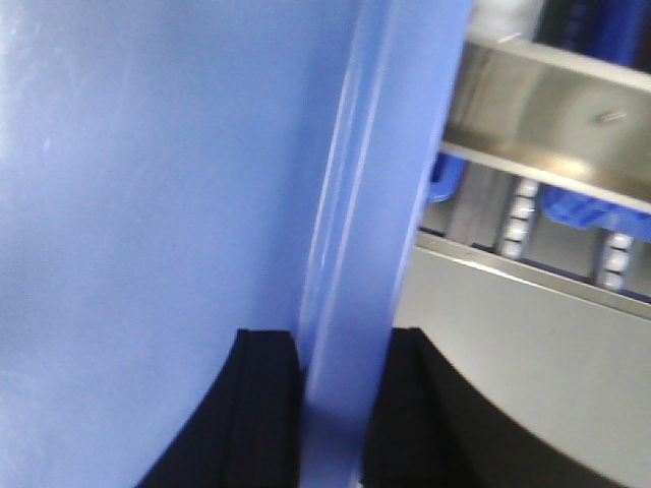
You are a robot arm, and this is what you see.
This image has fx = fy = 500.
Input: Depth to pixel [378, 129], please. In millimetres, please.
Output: 101
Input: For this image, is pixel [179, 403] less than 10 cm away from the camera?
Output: no
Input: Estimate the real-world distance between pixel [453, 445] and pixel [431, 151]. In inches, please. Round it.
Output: 2
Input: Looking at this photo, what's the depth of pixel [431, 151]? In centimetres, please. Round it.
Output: 10
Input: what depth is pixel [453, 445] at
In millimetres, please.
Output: 72
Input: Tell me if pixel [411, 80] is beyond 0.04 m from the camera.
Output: yes
